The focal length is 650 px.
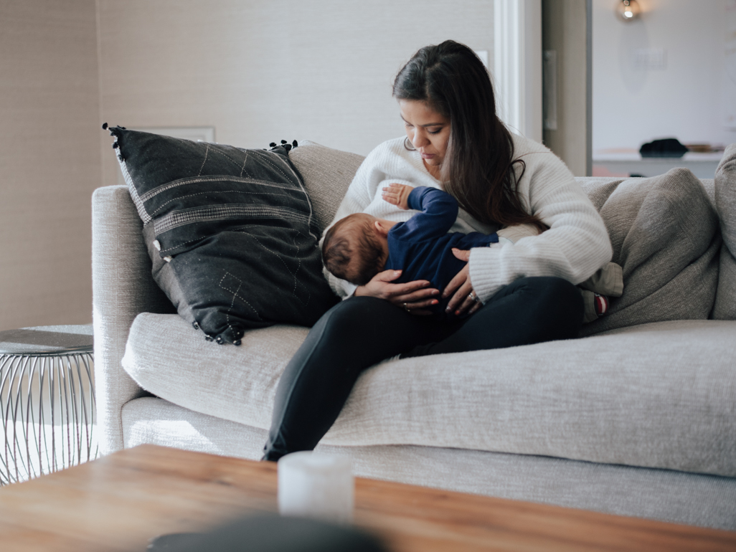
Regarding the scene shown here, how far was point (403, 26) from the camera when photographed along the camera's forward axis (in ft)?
9.74

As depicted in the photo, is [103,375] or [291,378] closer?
[291,378]

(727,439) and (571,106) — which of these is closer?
(727,439)

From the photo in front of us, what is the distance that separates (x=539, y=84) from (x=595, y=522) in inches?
106

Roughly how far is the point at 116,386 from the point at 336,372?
62 cm

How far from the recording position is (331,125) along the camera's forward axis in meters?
3.16

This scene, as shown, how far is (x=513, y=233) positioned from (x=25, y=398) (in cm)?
224

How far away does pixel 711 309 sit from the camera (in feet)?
5.02

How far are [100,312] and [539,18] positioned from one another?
2.34 m

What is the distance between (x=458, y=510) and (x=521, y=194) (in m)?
1.04

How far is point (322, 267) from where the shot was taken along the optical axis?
162 cm

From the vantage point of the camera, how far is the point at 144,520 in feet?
1.94

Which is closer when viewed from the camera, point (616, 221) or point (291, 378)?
point (291, 378)

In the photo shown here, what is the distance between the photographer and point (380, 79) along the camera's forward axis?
3049mm

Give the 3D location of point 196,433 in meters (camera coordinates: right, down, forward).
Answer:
(-0.36, 0.33, 1.37)

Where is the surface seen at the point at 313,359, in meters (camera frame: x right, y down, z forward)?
(-0.10, 0.14, 1.12)

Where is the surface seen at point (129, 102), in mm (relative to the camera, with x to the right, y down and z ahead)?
(-1306, -953, 3553)

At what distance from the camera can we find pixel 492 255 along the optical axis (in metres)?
1.32

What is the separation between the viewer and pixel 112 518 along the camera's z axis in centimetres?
60

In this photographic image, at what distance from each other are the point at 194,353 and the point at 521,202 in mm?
808

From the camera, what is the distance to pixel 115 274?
1.48 metres

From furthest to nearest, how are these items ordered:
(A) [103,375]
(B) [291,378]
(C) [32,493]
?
(A) [103,375] → (B) [291,378] → (C) [32,493]

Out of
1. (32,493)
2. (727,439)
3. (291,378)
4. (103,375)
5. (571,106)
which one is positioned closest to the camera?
(32,493)
